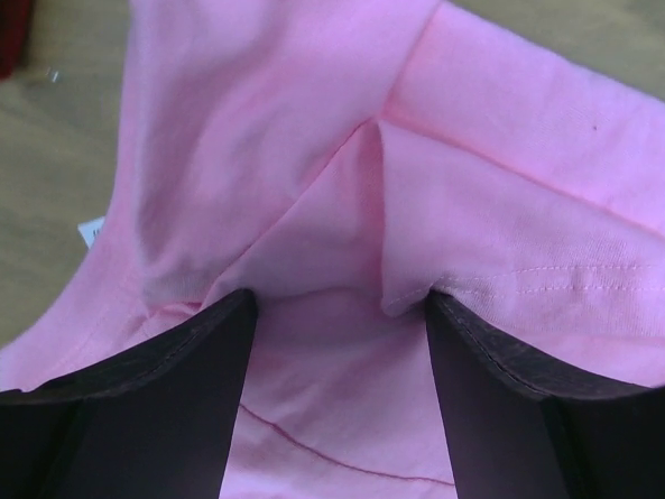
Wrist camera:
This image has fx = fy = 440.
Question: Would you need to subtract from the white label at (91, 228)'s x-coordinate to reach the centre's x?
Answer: No.

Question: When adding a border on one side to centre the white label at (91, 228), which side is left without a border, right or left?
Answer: Right.

